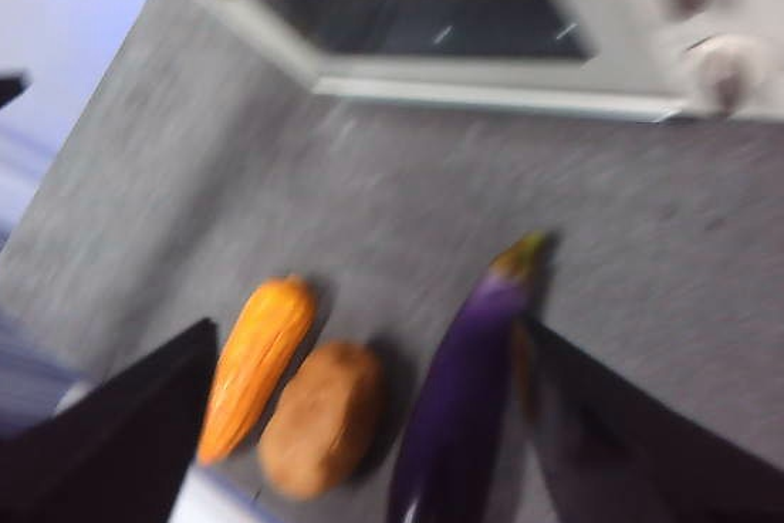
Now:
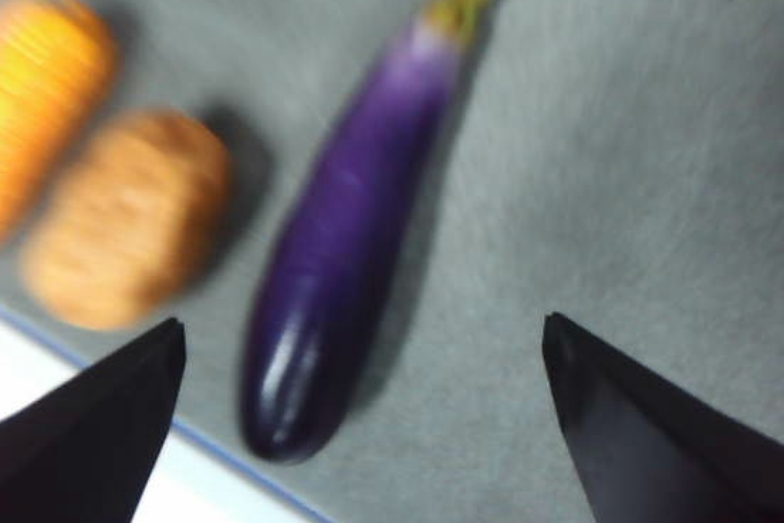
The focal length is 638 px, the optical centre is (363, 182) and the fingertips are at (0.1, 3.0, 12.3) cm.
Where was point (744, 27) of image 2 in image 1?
[727, 249]
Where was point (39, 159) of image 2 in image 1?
[271, 382]
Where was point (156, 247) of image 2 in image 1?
[335, 430]
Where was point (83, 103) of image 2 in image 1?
[298, 342]
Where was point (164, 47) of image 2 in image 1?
[344, 302]
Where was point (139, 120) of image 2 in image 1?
[327, 344]
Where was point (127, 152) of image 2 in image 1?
[319, 365]
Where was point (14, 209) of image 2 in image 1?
[256, 418]
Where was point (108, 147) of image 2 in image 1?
[310, 368]
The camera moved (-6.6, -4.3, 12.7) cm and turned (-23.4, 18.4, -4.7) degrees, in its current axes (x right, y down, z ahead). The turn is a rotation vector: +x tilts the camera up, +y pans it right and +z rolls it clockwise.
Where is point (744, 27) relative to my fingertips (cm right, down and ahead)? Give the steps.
In image 1: (727, 249)
Lens distortion: small
Without the rotation = (727, 249) rotated by (23.4, -18.4, 4.7) degrees = (500, 8)
Shift in x = 500 - 744 = -244 px
Pixels from centre = 500 - 363 = 137 px
Depth = (focal length * move right - pixels from centre * move ahead) / shift = (638 * (-6.6) - 137 * 12.7) / (-244) = (-4210.8 - 1739.9) / (-244) = -5950.7 / (-244) = 24.4 cm
Right of the camera = (x - centre x) * depth / focal length = (744 - 363) * 24.4 / 638 = 14.6 cm
Down from the camera = (y - centre y) * depth / focal length = (27 - 182) * 24.4 / 638 = -5.9 cm
Offset = (right, down, depth) - fingertips = (14.6, -5.9, 24.4) - (0.1, 3.0, 12.3) = (14.5, -8.9, 12.1) cm
Would the fingertips close on that exact spot? no
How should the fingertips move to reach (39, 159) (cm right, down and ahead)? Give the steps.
In image 1: (271, 382)
Lens distortion: small
Without the rotation = (271, 382) rotated by (23.4, -18.4, 4.7) degrees = (43, 102)
Shift in y = 102 - 159 = -57 px
Pixels from centre = 102 - 182 = -80 px
Depth = (focal length * move down - pixels from centre * move ahead) / shift = (638 * (-4.3) - (-80) * 12.7) / (-57) = (-2743.4 - (-1016)) / (-57) = -1727.4 / (-57) = 30.3 cm
Right of the camera = (x - centre x) * depth / focal length = (39 - 363) * 30.3 / 638 = -15.4 cm
Down from the camera = (y - centre y) * depth / focal length = (159 - 182) * 30.3 / 638 = -1.1 cm
Offset = (right, down, depth) - fingertips = (-15.4, -1.1, 30.3) - (0.1, 3.0, 12.3) = (-15.5, -4.1, 18.0) cm
Would the fingertips close on that exact spot? no
